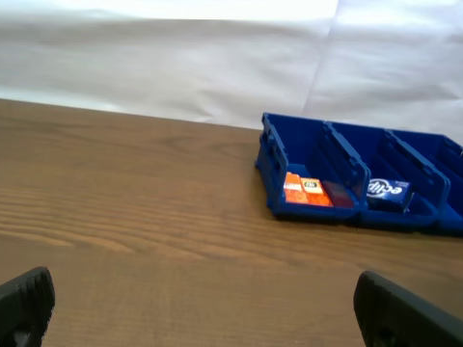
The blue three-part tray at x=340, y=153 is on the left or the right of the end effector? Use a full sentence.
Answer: In this image, the blue three-part tray sits on the gripper's right.
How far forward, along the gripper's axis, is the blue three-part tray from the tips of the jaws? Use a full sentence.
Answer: Ignoring sideways offset, the blue three-part tray is ahead of the fingertips along the approach axis by 12.5 inches.
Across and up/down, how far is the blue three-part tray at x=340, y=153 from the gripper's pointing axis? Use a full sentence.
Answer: The alignment correction needed for the blue three-part tray at x=340, y=153 in the gripper's own frame is 6.6 inches right and 3.3 inches down.
